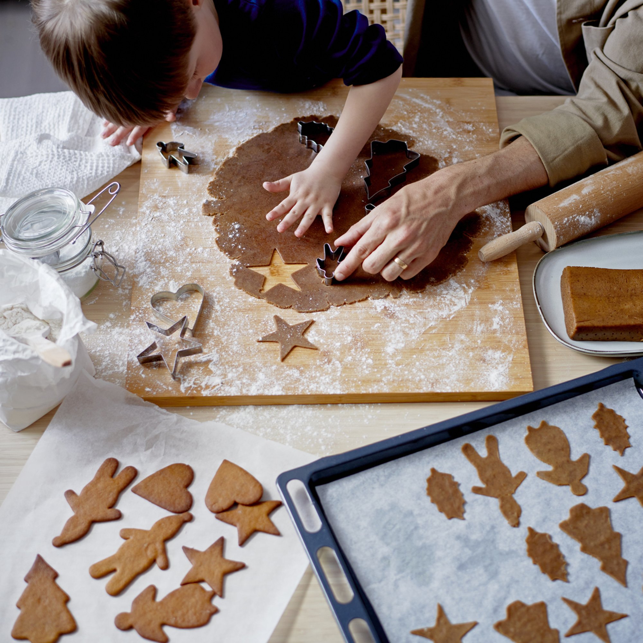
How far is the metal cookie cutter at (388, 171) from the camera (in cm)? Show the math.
Opposite edges: (375, 140), (375, 200)
Real span across the line of sight ~ 12.5 cm
Span in pixels = 200 - 140 = 60 px
Focal length ~ 550 px
Distance = focal length * real span / span in pixels = 550 * 12.5 / 60 = 114.6 cm
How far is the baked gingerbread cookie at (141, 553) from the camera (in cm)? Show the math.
Opposite edges: (89, 572), (192, 518)
Real span across the line of sight ~ 15.9 cm
Span in pixels = sqrt((192 - 89)**2 + (572 - 518)**2) = 116 px
Distance = focal length * real span / span in pixels = 550 * 15.9 / 116 = 75.4 cm
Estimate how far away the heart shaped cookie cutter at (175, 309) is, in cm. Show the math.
Opposite edges: (150, 300), (203, 300)
Real span across the line of sight ~ 9.4 cm
Span in pixels = 203 - 150 = 53 px
Distance = focal length * real span / span in pixels = 550 * 9.4 / 53 = 97.5 cm
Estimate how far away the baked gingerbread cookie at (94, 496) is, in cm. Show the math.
Opposite edges: (53, 539), (137, 473)
Real span across the line of sight ~ 15.4 cm
Span in pixels = sqrt((137 - 53)**2 + (539 - 473)**2) = 107 px
Distance = focal length * real span / span in pixels = 550 * 15.4 / 107 = 79.2 cm
